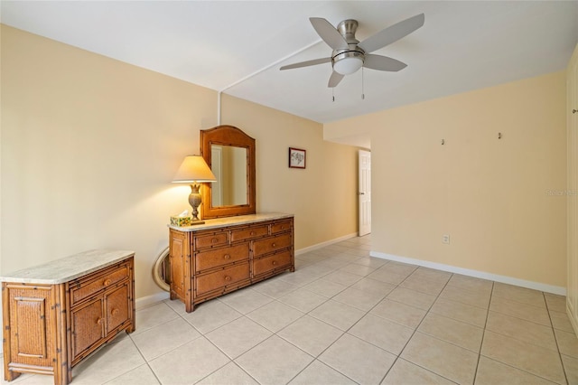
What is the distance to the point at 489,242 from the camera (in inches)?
119

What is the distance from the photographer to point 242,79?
9.00 feet

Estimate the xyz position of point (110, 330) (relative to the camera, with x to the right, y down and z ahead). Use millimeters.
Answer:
(-1340, 1035, 1769)

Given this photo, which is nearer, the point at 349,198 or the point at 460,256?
the point at 460,256

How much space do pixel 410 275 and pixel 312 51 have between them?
3000mm

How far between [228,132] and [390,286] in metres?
2.82

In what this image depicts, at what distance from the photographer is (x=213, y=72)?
2.58 m

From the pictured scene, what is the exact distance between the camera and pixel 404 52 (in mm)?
2201

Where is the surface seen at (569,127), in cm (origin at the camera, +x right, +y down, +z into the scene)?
(260, -60, 218)

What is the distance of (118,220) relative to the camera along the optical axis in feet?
7.59

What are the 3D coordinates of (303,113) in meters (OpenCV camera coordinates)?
(0.26, -1.36, 4.05)

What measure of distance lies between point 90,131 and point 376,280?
3.51m

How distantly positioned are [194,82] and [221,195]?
4.59ft

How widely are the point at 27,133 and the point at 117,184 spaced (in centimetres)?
71

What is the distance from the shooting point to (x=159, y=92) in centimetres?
257

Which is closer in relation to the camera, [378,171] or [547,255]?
[547,255]

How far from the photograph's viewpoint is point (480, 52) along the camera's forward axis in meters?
2.21

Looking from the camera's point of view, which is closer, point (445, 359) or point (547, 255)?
point (445, 359)

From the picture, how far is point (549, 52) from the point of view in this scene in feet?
7.30

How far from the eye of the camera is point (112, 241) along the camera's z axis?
2277 millimetres

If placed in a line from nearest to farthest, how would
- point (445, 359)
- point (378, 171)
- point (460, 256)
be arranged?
1. point (445, 359)
2. point (460, 256)
3. point (378, 171)

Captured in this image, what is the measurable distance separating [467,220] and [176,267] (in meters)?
3.67

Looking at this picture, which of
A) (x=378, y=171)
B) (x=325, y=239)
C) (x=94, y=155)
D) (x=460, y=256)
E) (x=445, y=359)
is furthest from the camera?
(x=325, y=239)
